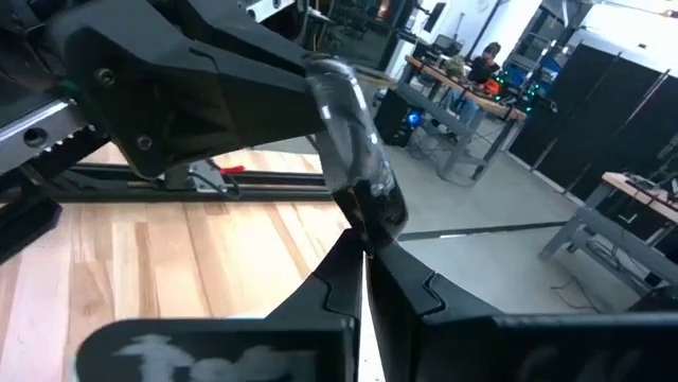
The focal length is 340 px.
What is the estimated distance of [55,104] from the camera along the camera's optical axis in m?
0.102

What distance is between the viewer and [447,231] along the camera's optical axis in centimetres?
253.3

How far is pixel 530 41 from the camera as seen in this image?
14.798 feet

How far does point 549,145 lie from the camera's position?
14.182ft

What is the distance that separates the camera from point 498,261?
2466 millimetres

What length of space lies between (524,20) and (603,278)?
3.186m

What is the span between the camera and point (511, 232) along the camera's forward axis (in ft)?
9.617

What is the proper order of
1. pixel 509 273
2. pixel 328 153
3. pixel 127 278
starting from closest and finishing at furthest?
pixel 328 153, pixel 127 278, pixel 509 273

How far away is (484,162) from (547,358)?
384.8cm

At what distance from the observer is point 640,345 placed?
34 millimetres

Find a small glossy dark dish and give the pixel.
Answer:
(355, 127)

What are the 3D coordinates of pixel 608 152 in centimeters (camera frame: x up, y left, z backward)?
(40.6, -303.6, -383.1)

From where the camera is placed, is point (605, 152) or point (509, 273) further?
point (605, 152)

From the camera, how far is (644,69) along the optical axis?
362.9 cm

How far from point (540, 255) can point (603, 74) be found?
2532mm

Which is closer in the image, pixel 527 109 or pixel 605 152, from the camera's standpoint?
pixel 527 109

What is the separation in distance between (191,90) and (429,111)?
11.670 feet

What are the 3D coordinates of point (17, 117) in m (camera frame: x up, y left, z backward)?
(0.020, 0.091, -0.097)
